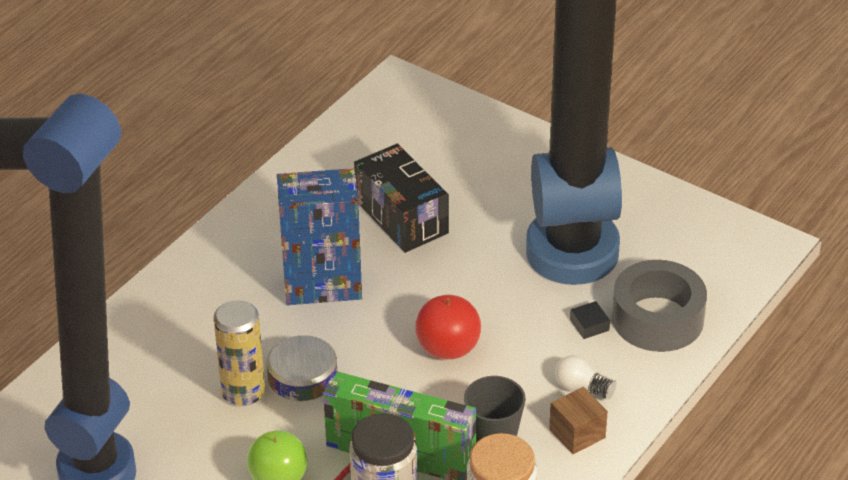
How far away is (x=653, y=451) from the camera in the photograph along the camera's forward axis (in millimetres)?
2488

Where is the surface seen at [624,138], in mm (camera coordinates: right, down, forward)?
(369, -187, 3862)

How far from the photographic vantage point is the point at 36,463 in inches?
96.73

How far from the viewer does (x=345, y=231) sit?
257.1 centimetres

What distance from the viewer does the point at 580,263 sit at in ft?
8.69

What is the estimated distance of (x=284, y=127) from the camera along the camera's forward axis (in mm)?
3894

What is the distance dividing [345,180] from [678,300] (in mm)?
448

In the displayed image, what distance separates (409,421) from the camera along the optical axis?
2387mm

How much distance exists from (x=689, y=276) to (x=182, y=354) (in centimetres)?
63.6

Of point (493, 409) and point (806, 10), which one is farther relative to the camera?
point (806, 10)

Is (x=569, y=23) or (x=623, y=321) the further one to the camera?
(x=623, y=321)

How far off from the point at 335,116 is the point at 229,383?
1.835 feet

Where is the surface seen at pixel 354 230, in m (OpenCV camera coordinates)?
(-0.085, -0.012, 2.571)

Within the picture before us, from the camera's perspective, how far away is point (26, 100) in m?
3.96

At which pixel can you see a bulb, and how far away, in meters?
(583, 375), 2.506 meters

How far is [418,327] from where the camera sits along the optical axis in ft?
8.36

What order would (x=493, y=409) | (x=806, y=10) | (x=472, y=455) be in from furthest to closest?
(x=806, y=10) → (x=493, y=409) → (x=472, y=455)

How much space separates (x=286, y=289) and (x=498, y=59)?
1.50 metres

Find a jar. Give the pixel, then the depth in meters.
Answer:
(383, 449), 2.319 meters
